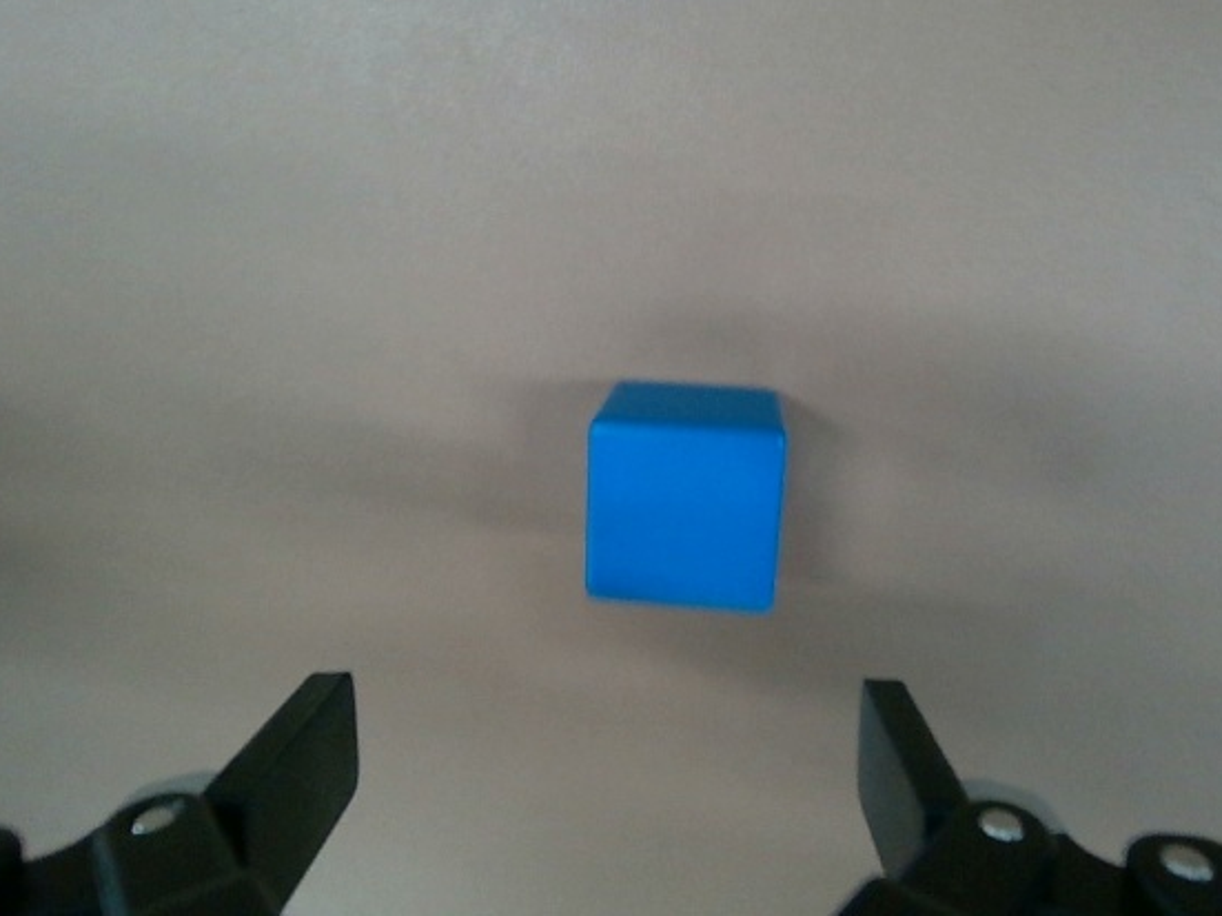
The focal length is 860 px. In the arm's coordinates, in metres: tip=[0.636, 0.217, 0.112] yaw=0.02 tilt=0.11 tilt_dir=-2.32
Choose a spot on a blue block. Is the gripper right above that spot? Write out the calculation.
Blue block: at (684, 455)
Spot straight below the gripper: (646, 570)
Offset right in the picture ≈ 0.011 m
Offset up in the picture ≈ 0.032 m
Picture right, in the arm's axes = (cos(yaw), sin(yaw)) = (cos(0.02), sin(0.02)) = (1.000, 0.020)
Picture up, in the arm's axes = (-sin(yaw), cos(yaw)) = (-0.020, 1.000)
Move = offset right × picture right + offset up × picture up = 0.011 × (1.000, 0.020) + 0.032 × (-0.020, 1.000) = (0.010, 0.032) m
New position = tip + move = (0.636, 0.217) + (0.010, 0.032) = (0.646, 0.249) m
Distance to move = √(0.010² + 0.032²) = 0.034 m
Lined up (within 0.02 m)? 0.034 ≥ 0.02, so no
